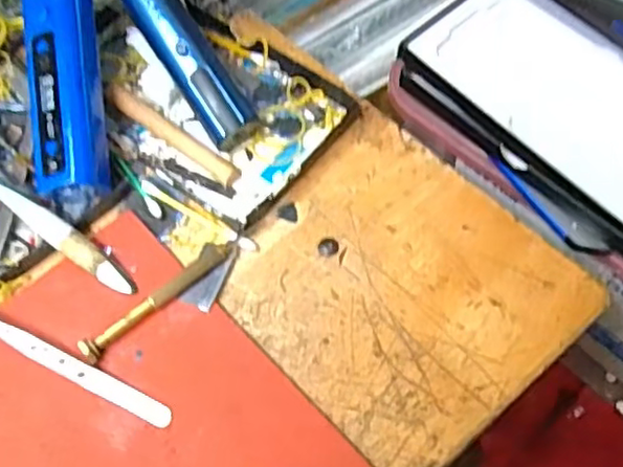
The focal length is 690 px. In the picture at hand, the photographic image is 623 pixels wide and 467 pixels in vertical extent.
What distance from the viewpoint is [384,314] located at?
1.162 ft

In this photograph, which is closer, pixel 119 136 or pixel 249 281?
pixel 249 281

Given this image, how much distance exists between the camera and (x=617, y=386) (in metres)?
0.513

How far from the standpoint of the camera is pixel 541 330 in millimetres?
348

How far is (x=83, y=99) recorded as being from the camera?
36.6cm

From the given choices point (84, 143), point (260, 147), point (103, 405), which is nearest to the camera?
point (103, 405)

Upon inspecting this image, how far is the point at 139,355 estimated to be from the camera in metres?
0.341

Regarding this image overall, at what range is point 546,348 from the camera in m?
0.344

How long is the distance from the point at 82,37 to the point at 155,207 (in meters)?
0.102

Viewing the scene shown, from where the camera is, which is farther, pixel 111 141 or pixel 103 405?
pixel 111 141

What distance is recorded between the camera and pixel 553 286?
1.179 ft

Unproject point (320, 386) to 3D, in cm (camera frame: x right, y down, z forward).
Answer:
(0.4, 7.5, 33.7)

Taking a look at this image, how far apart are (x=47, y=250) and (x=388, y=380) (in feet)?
0.641

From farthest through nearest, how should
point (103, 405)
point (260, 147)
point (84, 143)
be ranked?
point (260, 147)
point (84, 143)
point (103, 405)

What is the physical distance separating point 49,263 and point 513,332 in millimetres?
245

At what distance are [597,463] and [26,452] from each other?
2.091ft

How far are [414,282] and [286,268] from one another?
0.066 m

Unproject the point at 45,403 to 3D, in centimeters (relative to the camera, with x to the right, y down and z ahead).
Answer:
(-13.0, 8.3, 32.6)

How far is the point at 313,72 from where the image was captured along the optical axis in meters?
0.414

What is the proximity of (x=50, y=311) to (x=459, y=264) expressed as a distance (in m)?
0.213

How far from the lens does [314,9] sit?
21.97 inches

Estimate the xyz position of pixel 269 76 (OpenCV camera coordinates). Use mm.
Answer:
(-26, -94, 420)
